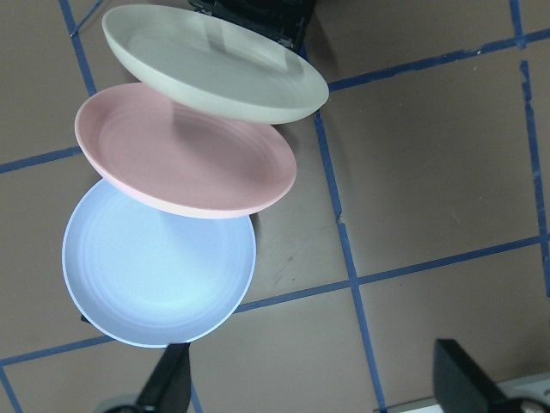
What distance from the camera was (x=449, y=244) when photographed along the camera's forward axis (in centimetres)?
49.3

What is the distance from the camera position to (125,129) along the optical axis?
0.337 m

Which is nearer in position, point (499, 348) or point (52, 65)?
point (52, 65)

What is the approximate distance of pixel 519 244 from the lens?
1.626ft

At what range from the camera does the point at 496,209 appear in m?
0.484

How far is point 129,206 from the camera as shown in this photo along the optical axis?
0.447 meters

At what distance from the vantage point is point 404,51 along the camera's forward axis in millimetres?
440

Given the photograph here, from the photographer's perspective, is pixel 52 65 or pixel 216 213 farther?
pixel 52 65

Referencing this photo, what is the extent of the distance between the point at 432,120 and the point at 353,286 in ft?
0.724

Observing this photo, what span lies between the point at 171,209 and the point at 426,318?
38.5 cm

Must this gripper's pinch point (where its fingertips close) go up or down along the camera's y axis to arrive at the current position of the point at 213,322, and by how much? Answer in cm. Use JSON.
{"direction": "down", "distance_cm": 6.7}

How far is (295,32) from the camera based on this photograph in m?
0.406

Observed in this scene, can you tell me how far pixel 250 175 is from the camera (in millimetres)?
349

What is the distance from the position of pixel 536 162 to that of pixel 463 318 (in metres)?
0.214

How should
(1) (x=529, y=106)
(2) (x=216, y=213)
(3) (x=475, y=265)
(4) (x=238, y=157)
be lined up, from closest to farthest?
(2) (x=216, y=213) → (4) (x=238, y=157) → (1) (x=529, y=106) → (3) (x=475, y=265)

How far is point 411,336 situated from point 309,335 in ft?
0.437

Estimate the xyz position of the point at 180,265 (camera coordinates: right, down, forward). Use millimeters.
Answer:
(-113, 68, 454)

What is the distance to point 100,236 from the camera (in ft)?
1.444

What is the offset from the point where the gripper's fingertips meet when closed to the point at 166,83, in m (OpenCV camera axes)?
(-0.081, -0.134, 0.085)

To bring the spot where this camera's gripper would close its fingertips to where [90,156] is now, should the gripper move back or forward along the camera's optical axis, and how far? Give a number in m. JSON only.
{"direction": "forward", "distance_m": 0.118}

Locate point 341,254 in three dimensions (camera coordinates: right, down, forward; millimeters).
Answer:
(78, 60, 491)

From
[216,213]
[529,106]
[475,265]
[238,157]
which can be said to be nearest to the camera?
[216,213]

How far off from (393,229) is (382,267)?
5.0 cm

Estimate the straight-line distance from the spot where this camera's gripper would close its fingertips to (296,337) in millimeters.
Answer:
371

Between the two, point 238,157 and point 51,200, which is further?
point 51,200

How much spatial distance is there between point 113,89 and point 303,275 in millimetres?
297

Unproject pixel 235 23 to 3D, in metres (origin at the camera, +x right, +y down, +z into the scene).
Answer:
(-0.043, -0.184, 0.402)
